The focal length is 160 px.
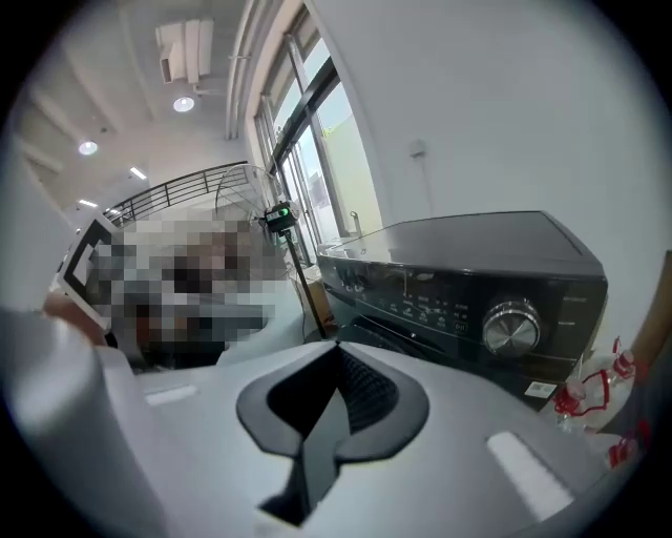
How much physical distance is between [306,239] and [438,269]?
3004mm

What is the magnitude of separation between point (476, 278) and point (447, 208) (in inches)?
31.65

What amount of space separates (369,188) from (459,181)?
94.2 cm

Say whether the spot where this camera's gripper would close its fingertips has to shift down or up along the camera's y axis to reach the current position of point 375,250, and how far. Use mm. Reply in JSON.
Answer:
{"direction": "up", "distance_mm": 83}

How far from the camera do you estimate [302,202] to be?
269.8cm

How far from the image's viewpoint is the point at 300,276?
1078mm

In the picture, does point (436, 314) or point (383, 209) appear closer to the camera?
point (436, 314)

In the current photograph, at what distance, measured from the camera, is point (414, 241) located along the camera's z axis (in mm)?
312

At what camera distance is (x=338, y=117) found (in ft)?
4.434

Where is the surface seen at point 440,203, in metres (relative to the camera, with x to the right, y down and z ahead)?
(0.558, -0.339, 0.752)

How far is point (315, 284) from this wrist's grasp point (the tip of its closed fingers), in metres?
1.245

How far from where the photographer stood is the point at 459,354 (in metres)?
0.176

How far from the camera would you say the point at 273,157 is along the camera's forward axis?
2879 mm

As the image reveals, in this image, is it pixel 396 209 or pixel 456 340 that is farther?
pixel 396 209

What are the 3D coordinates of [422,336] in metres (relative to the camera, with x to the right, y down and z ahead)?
(0.135, 0.115, 0.225)

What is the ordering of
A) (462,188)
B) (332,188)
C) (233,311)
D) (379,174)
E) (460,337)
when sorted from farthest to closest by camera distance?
(332,188)
(379,174)
(462,188)
(460,337)
(233,311)

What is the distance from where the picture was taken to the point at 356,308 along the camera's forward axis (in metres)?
0.374

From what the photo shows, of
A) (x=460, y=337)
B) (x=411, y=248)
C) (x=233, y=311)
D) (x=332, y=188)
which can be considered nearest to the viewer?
(x=233, y=311)

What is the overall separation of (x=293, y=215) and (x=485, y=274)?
91.8 cm

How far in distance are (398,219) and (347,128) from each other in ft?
3.895

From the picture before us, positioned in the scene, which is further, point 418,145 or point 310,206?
point 310,206

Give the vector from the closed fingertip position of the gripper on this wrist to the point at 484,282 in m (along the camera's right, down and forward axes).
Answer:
(0.159, -0.035, 0.024)

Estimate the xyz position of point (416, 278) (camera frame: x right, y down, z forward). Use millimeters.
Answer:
(105, 19, 202)

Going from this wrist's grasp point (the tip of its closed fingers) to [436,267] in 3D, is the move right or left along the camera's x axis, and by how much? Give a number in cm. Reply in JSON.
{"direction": "right", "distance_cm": 12.6}

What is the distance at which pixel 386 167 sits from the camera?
3.010ft

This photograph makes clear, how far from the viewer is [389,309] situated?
271 mm

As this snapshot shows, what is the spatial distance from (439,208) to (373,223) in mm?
871
